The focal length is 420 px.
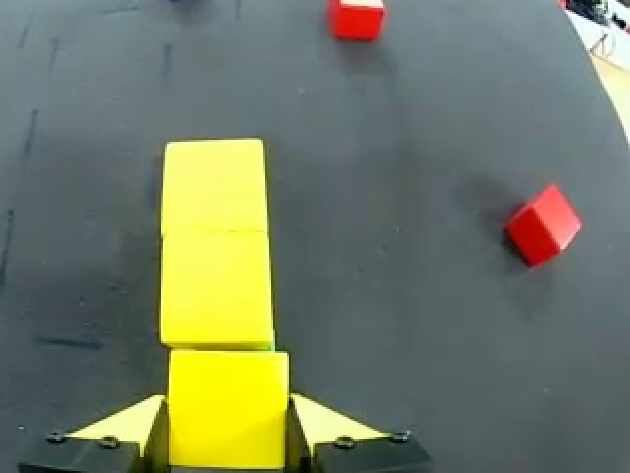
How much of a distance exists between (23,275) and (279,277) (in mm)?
136

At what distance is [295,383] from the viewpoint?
0.626 ft

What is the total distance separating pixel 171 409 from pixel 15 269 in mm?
155

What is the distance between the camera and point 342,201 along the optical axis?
0.227 metres

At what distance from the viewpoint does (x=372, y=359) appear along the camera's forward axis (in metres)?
0.201

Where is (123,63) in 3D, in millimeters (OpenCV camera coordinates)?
(-120, -115, 238)

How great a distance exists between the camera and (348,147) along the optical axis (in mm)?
240

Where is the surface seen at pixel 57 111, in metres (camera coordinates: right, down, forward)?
(-0.156, -0.080, 0.218)

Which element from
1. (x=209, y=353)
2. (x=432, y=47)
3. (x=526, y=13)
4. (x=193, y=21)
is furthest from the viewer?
(x=526, y=13)

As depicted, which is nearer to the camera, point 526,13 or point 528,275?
point 528,275

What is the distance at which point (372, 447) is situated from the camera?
8.0 cm

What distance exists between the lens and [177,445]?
0.298ft

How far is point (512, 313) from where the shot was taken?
22.3 centimetres

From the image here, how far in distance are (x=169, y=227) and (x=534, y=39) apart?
1.200 feet

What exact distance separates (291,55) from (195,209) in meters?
0.181

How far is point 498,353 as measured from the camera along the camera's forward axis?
0.213 m

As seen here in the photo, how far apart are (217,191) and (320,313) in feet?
0.339

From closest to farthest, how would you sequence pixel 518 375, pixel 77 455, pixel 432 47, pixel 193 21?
pixel 77 455 < pixel 518 375 < pixel 193 21 < pixel 432 47

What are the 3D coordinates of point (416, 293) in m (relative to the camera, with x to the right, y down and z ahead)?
(0.054, 0.029, 0.216)

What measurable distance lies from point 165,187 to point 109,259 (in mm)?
101

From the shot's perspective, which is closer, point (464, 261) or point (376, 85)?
point (464, 261)

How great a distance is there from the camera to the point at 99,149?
0.702 feet

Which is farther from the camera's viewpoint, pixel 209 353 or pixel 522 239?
pixel 522 239
